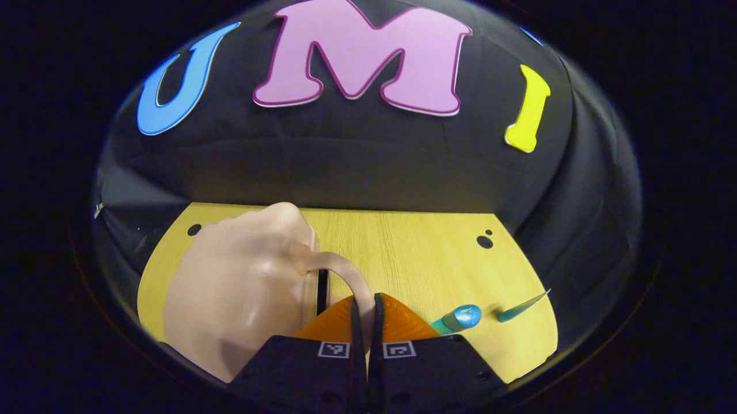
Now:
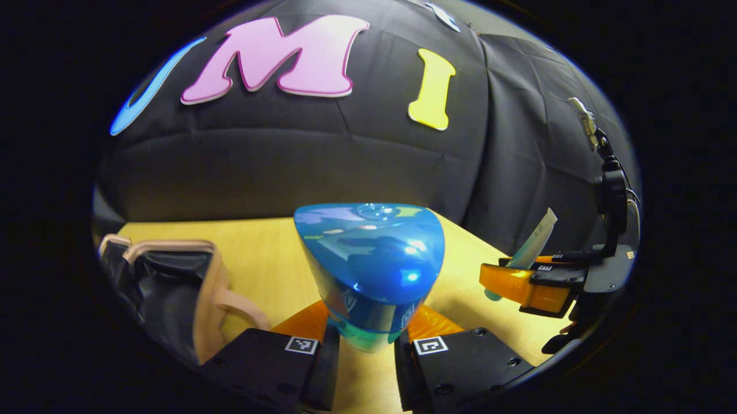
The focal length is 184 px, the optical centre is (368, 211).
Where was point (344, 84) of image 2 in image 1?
[452, 102]
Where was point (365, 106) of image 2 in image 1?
[469, 127]
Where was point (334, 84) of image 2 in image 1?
[442, 101]
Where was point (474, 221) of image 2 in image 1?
[528, 234]
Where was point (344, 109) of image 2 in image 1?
[447, 129]
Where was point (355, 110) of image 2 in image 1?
[458, 130]
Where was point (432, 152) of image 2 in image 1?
[513, 171]
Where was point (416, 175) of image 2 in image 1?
[493, 190]
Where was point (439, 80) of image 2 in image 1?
[537, 102]
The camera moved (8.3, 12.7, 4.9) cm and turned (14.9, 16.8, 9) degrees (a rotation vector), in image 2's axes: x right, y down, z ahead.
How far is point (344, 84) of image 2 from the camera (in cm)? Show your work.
Same point in image 1: (452, 102)
Lens distortion: too large to triangulate
Depth by eye ≈ 28.8 cm
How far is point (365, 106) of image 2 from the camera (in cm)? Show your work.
Same point in image 1: (469, 127)
Lens distortion: too large to triangulate
Depth by eye ≈ 33.5 cm
